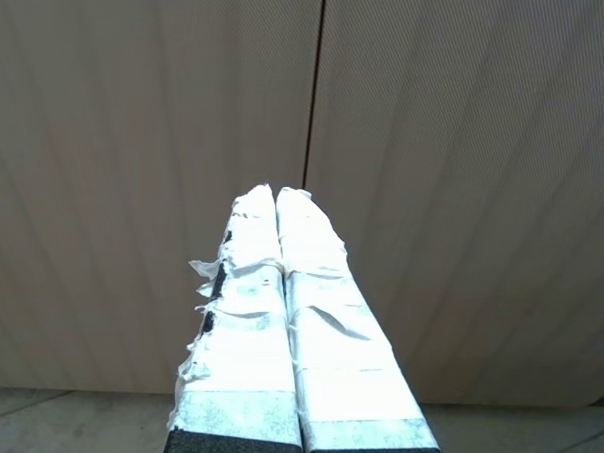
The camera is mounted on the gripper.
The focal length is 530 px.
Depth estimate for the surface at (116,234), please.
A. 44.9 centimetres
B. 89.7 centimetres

A. 44.9 centimetres

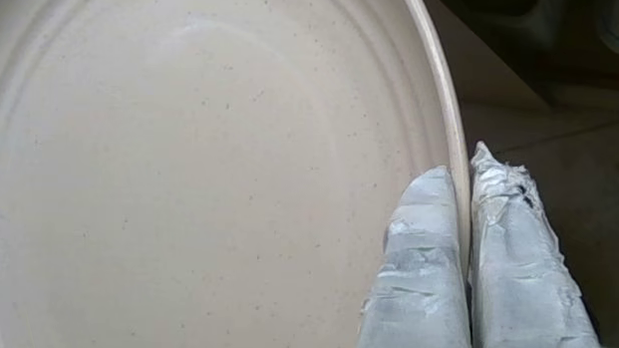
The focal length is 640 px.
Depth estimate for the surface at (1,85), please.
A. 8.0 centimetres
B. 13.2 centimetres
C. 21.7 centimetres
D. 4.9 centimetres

C. 21.7 centimetres

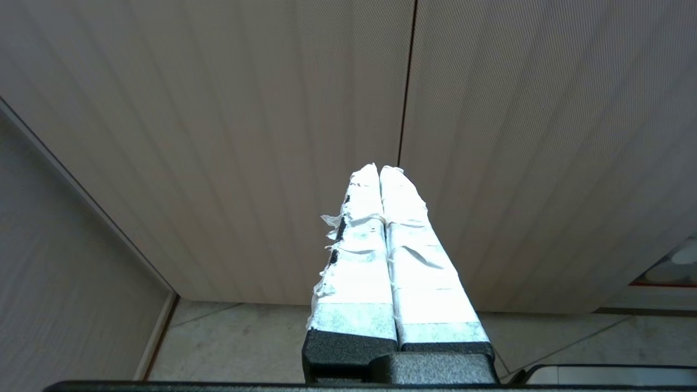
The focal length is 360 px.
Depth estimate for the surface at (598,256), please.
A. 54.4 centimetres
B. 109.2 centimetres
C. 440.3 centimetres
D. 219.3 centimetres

A. 54.4 centimetres

